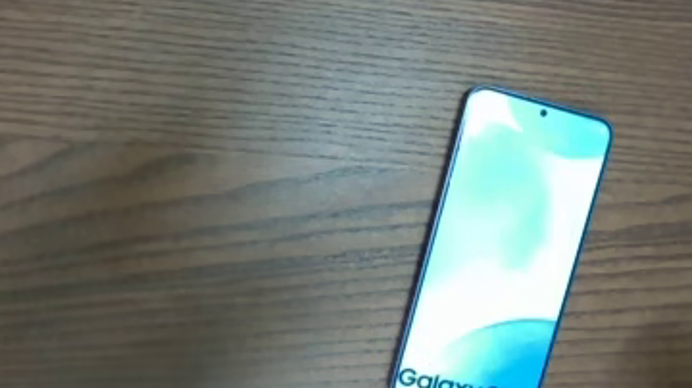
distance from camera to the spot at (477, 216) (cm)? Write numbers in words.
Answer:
Thirty-one centimetres
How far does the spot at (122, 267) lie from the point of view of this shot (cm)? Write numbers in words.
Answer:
Twenty-nine centimetres
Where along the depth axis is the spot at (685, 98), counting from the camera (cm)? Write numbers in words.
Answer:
Thirty-three centimetres
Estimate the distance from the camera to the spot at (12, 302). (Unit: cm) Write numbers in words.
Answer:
Twenty-eight centimetres
